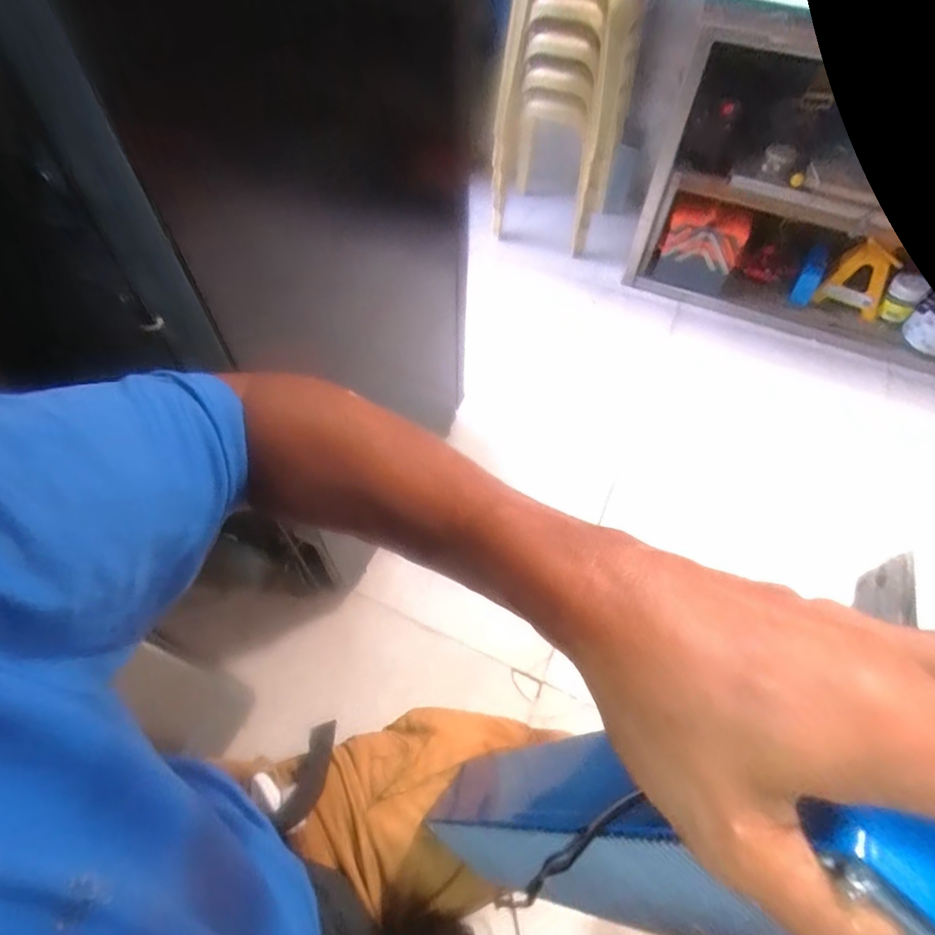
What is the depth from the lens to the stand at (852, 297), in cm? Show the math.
Opposite edges: (877, 240), (845, 306)
Real span across the view ≈ 18.5 cm
Apparent span = √((877 − 845)² + (306 − 240)²) = 73 px
Focal length ≈ 520 px
Distance = focal length × real span / apparent span = 520 × 18.5 / 73 = 131.8 cm
